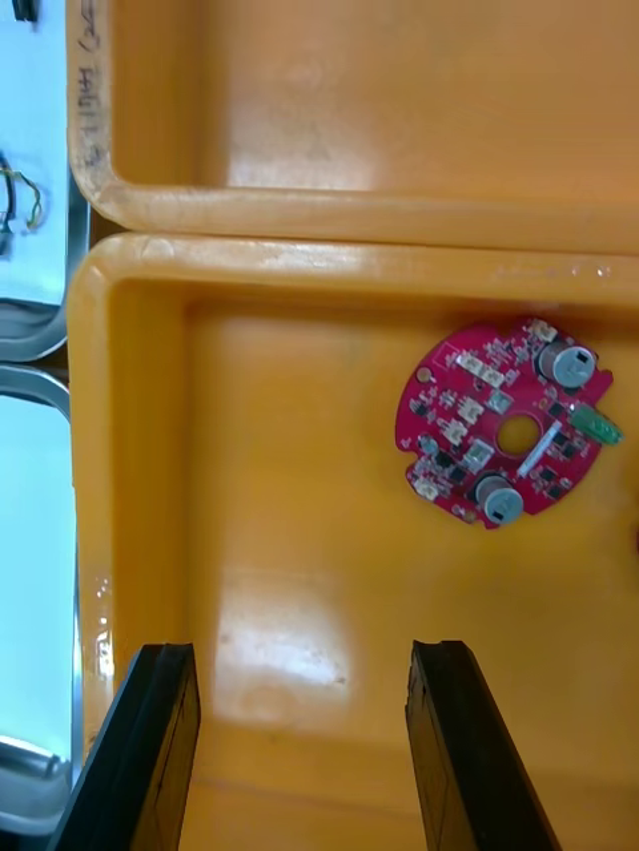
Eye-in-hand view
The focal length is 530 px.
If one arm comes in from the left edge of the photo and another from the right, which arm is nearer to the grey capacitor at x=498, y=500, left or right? Right
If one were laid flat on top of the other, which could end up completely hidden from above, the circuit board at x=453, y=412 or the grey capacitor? The grey capacitor
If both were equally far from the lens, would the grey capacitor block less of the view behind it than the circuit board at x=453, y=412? Yes
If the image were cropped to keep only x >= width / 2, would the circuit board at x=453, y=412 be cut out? No
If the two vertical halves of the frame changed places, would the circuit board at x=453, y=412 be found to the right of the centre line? No
